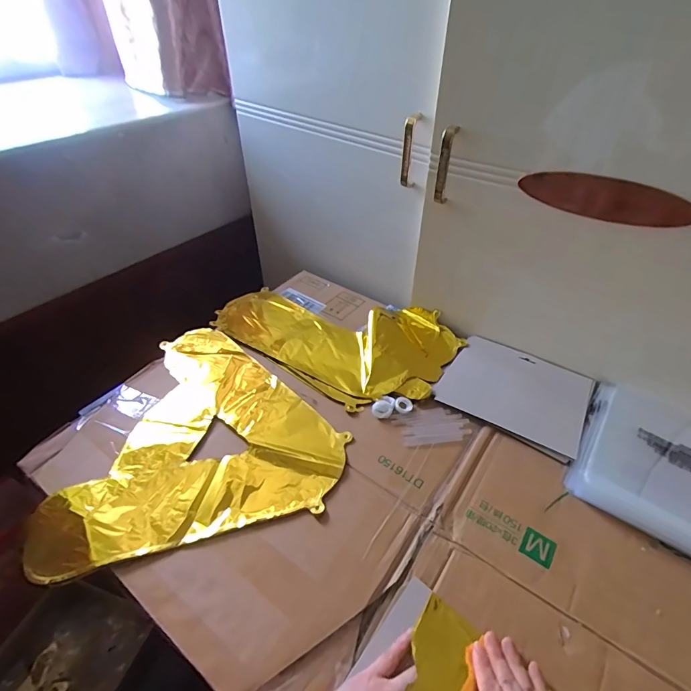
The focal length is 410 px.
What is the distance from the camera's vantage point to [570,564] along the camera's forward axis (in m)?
0.443

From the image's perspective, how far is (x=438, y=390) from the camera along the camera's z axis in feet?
2.027

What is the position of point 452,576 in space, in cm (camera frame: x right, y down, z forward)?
(11.4, 24.6, 43.6)

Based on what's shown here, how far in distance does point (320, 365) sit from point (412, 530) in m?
0.287

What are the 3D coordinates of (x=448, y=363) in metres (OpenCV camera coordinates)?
(0.168, 0.030, 0.666)

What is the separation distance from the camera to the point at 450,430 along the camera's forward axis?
1.867 ft

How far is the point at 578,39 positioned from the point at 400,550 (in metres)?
1.150

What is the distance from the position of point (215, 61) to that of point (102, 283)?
0.672 m

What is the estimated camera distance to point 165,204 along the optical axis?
1.079 metres

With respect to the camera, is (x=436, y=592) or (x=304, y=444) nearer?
(x=436, y=592)

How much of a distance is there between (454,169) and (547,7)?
66.9 centimetres

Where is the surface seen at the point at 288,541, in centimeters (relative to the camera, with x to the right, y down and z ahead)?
(-6.3, 21.8, 45.6)

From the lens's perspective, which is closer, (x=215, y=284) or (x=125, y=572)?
(x=125, y=572)

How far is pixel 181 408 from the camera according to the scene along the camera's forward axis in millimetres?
619

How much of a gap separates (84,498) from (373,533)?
0.349 meters

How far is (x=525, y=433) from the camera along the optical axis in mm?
572

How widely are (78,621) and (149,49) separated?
1.379 metres

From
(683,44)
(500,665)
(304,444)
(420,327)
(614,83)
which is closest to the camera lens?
(500,665)

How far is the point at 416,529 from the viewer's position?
0.472m

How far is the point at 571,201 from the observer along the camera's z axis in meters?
0.516

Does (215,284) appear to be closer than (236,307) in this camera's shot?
No

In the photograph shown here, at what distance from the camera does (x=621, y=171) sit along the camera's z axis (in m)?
1.059

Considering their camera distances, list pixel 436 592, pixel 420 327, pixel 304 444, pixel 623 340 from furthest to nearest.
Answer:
pixel 420 327
pixel 623 340
pixel 304 444
pixel 436 592
